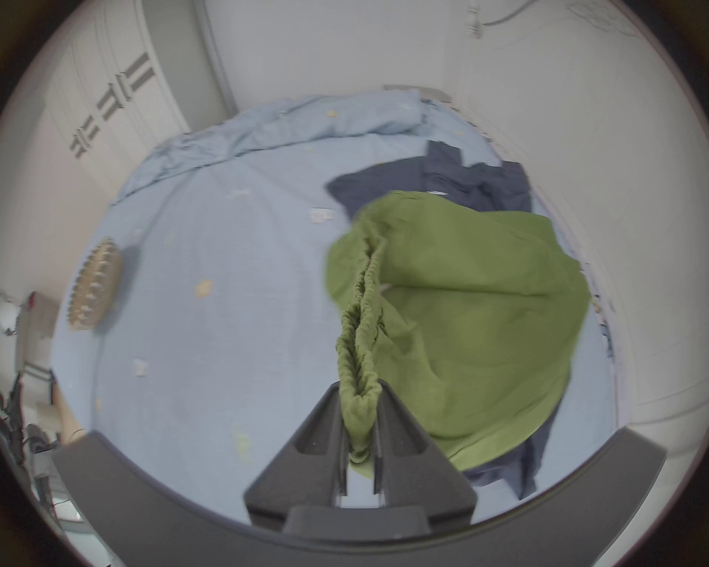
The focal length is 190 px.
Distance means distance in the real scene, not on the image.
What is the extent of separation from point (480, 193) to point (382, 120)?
0.353m

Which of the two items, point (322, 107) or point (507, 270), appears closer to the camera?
point (507, 270)

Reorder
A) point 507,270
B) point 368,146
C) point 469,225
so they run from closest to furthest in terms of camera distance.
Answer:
point 507,270 < point 469,225 < point 368,146

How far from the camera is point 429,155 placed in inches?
15.10

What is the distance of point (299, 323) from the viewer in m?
0.233

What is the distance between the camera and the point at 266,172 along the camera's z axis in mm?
403

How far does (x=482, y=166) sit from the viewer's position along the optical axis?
11.65 inches

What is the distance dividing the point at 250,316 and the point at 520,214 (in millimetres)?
440

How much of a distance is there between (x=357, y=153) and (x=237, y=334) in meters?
0.464

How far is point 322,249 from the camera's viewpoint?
284mm

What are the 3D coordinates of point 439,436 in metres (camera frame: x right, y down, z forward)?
(0.078, 0.140, 0.138)

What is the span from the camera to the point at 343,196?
318 mm

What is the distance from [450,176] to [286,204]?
1.066 feet

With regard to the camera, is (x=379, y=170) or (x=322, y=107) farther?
(x=322, y=107)

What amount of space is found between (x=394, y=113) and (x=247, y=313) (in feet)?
2.056

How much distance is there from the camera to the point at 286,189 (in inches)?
14.18

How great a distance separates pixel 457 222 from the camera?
21.3cm

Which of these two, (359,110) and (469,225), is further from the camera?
(359,110)

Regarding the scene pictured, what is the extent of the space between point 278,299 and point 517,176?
1.847 ft

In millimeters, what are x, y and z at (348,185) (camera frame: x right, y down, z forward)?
(-10, -177, 323)

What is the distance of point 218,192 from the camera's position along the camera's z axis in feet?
1.270

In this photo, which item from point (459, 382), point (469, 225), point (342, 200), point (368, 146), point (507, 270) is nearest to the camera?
point (459, 382)

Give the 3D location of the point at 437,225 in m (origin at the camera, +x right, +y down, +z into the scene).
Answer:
(0.100, -0.069, 0.213)
